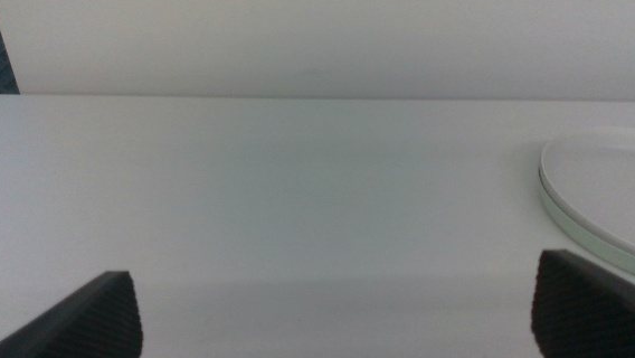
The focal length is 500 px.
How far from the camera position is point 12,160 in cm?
45.9

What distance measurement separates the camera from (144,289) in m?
0.34

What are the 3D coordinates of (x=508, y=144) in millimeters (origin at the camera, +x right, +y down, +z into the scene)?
(195, -35, 519)

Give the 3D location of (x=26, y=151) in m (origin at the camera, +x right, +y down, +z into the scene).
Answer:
(-0.270, -0.025, 0.472)

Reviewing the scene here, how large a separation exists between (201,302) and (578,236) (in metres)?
0.29

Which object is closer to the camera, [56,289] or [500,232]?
[56,289]

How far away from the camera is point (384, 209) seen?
1.363 feet

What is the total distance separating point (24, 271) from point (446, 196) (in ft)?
1.09

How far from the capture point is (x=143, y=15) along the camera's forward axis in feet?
1.86

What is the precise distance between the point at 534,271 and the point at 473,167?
13.5 centimetres

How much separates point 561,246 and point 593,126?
9.11 inches

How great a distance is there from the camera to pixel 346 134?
521mm

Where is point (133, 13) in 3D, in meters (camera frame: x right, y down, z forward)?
(-0.204, -0.184, 0.566)

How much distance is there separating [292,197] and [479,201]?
0.529ft

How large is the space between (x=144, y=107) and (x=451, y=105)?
13.59 inches

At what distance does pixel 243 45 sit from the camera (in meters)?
0.60

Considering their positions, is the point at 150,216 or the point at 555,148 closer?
the point at 150,216

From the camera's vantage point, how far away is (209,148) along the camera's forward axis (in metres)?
0.49

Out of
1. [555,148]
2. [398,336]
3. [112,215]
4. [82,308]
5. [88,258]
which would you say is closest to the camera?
[82,308]

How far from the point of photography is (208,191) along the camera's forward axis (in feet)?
1.41

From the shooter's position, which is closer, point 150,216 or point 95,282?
point 95,282

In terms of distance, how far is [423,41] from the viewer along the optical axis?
2.013 ft

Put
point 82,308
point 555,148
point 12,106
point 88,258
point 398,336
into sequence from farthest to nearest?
point 12,106, point 555,148, point 88,258, point 398,336, point 82,308
